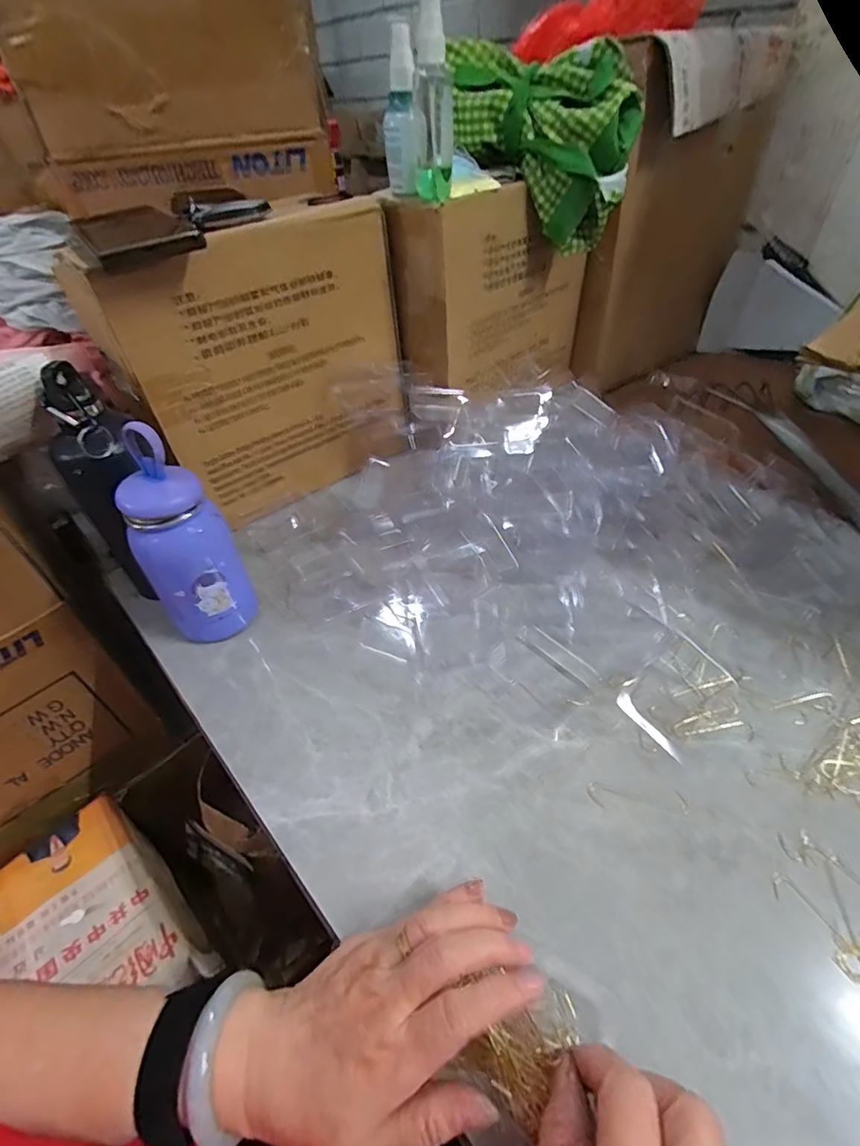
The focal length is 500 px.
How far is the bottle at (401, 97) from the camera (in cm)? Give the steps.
Endpoints: (404, 19), (404, 196)
Real span ~ 16.4 cm
Span in the image = 196 - 19 = 177 px
Distance = focal length * real span / span in the image = 500 * 16.4 / 177 = 46.3 cm
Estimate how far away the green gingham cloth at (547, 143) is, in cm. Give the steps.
Endpoints: (570, 48), (569, 254)
Real span ~ 21.8 cm
Span in the image = sqrt((570 - 569)**2 + (254 - 48)**2) = 206 px
Distance = focal length * real span / span in the image = 500 * 21.8 / 206 = 52.9 cm
